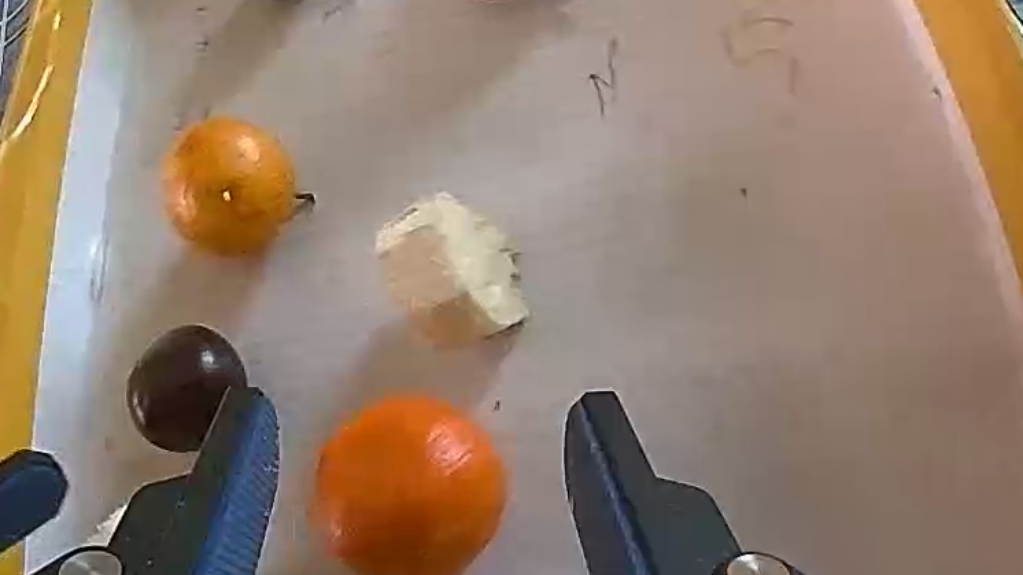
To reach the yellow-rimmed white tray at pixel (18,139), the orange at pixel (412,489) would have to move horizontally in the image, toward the left.
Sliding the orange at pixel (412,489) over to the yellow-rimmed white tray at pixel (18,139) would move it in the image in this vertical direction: up.
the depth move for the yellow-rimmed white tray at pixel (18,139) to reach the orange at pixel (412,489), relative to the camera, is closer
